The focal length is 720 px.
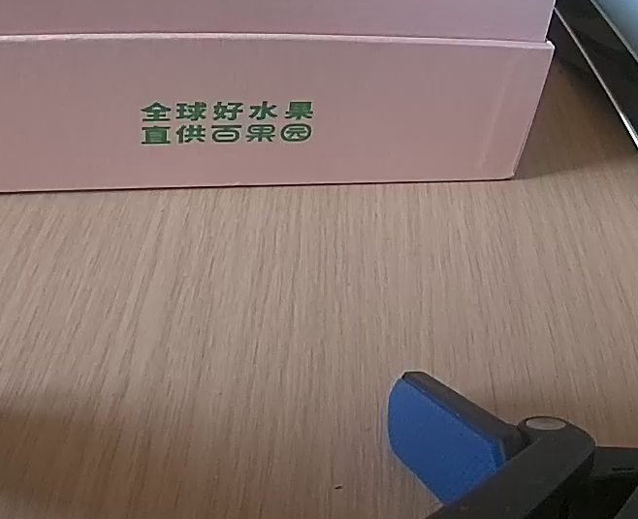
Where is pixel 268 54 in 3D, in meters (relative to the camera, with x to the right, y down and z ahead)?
(-0.012, -0.053, 0.183)

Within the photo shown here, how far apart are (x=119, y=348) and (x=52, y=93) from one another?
2.79 inches

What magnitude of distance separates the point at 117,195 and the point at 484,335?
110 millimetres

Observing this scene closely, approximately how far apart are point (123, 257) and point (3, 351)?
43mm

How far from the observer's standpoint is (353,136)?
0.686ft

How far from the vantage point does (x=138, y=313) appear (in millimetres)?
172

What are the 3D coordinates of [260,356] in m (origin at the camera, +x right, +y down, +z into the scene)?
(-0.013, 0.023, 0.168)

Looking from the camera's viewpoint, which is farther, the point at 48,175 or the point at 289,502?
the point at 48,175

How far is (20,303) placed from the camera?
0.548ft

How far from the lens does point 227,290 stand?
0.182 meters

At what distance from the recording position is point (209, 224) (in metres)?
0.200

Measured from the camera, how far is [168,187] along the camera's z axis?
20.6 cm

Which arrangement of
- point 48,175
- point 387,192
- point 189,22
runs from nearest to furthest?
point 189,22
point 48,175
point 387,192

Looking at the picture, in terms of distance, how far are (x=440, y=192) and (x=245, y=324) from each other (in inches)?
3.35

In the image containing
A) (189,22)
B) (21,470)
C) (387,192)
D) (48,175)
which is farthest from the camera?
(387,192)

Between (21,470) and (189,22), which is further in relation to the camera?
(189,22)

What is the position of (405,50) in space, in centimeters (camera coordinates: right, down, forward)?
(2.5, -5.7, 19.4)

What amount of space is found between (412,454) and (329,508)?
21 mm

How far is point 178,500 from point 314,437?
0.033 meters

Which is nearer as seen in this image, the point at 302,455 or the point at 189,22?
the point at 302,455

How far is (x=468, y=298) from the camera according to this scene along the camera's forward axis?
19.4 centimetres

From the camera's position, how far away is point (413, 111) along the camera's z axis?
0.208 meters

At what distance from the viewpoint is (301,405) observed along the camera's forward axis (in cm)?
16.0
